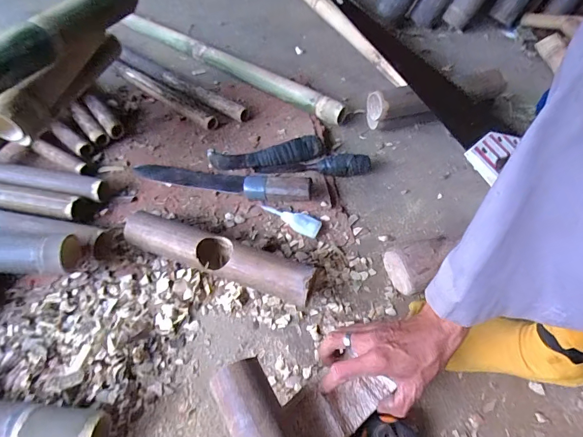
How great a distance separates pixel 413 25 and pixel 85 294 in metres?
0.946

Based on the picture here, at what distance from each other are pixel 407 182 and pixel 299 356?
1.163ft

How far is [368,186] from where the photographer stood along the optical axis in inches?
25.22

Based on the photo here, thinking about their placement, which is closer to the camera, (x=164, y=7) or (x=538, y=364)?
(x=538, y=364)

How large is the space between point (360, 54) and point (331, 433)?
80.0cm

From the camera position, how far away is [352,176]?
25.45 inches

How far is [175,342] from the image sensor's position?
466 mm

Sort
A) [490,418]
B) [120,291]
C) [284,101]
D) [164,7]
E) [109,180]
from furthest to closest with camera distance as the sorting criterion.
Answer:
[164,7], [284,101], [109,180], [120,291], [490,418]

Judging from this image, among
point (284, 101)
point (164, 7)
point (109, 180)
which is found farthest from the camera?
point (164, 7)

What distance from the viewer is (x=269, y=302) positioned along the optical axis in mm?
503

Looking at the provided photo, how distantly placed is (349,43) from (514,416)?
0.816m

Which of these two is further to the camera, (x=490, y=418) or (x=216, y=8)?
(x=216, y=8)

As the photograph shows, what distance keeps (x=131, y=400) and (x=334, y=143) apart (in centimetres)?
52.8

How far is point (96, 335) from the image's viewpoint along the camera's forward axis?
1.505 feet

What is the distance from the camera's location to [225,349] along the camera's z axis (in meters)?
0.468

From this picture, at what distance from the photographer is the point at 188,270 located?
0.517 m

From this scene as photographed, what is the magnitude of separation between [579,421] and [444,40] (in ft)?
2.832

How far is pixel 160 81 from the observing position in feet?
2.569

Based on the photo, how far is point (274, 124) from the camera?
720 millimetres

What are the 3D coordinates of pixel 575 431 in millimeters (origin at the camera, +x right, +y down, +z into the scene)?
(323, 242, 417)

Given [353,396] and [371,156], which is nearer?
[353,396]

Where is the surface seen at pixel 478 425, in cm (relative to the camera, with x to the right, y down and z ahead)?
(21.5, 23.8, 42.1)

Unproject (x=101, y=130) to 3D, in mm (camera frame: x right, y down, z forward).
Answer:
(-344, -159, 663)
